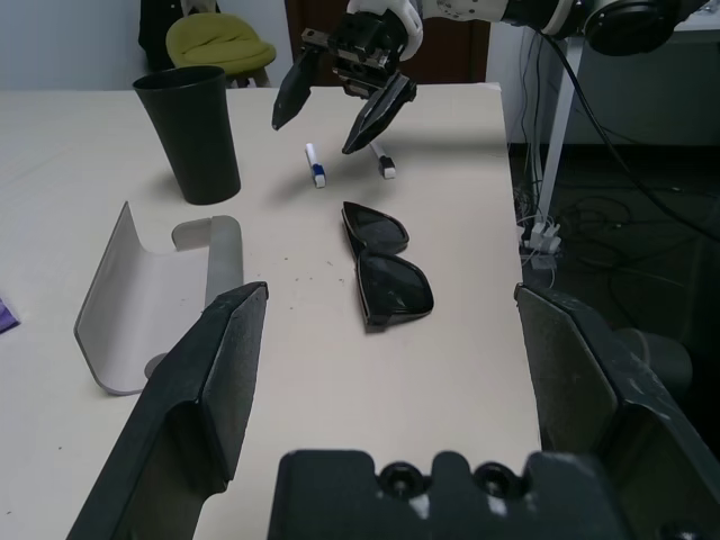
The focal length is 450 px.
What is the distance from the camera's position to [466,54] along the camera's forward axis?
6.024ft

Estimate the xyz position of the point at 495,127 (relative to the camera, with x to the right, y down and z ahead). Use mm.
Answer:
(169, -180, 546)

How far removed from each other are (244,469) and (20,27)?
2128 mm

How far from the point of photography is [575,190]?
1.88m

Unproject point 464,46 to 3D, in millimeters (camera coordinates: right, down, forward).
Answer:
(433, -937, 1816)

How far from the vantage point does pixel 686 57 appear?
1789 mm

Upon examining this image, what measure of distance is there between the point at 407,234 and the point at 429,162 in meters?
0.15

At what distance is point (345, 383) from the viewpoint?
25.3 cm

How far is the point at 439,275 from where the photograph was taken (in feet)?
1.06

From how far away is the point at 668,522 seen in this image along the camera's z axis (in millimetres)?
68

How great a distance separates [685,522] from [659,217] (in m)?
1.96

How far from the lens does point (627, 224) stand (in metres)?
1.65

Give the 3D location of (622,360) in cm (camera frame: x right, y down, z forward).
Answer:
(5.0, 1.7, 8.4)

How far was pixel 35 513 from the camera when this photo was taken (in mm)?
207

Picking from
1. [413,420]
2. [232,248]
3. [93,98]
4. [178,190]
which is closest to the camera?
[413,420]

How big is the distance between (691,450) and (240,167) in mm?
508

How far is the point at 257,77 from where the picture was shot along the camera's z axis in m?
1.69

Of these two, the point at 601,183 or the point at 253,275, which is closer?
the point at 253,275

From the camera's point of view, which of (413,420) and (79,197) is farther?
(79,197)

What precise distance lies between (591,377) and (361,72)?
33.7 cm

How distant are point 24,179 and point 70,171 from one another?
0.173ft

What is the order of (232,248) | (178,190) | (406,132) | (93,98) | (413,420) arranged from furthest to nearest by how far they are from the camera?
1. (93,98)
2. (406,132)
3. (178,190)
4. (232,248)
5. (413,420)

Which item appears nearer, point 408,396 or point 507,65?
point 408,396
